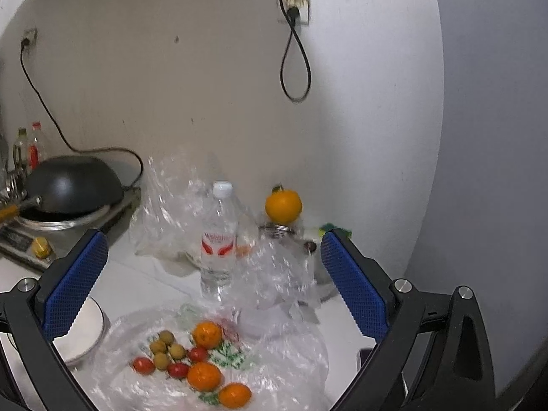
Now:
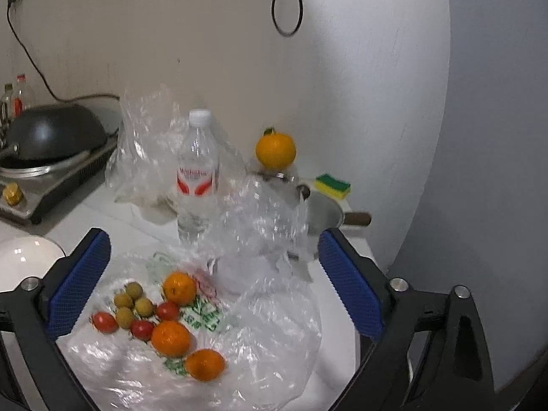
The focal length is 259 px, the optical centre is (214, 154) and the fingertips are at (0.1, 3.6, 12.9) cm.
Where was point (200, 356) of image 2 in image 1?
[229, 389]
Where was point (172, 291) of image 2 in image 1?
[202, 337]
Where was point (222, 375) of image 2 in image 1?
[249, 402]
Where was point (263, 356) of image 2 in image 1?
[281, 386]
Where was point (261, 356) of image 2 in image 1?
[279, 385]
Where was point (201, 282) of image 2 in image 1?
[225, 329]
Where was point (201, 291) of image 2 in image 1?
[225, 336]
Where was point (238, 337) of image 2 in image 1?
[260, 372]
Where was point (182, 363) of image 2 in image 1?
[214, 396]
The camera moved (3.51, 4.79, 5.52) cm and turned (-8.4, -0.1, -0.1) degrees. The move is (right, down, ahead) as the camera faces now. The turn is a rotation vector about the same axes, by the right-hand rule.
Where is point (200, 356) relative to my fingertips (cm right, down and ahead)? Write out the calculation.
Same point in image 1: (229, 389)
Lens distortion: too large to triangulate
Estimated depth ~ 20.2 cm
Right of the camera ~ -1.4 cm
Down from the camera ~ 20.4 cm
From the fingertips = (right, down, depth) - fingertips = (-1.4, 20.4, 20.2) - (0.1, 3.6, 12.9) = (-1.5, 16.8, 7.3) cm
Between the fingers? no
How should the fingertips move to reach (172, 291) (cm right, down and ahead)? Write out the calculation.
Same point in image 1: (202, 337)
Lens distortion: too large to triangulate
Estimated depth ~ 29.2 cm
Right of the camera ~ -5.3 cm
Down from the camera ~ 17.3 cm
From the fingertips = (right, down, depth) - fingertips = (-5.3, 17.3, 29.2) - (0.1, 3.6, 12.9) = (-5.4, 13.7, 16.3) cm
Between the fingers? no
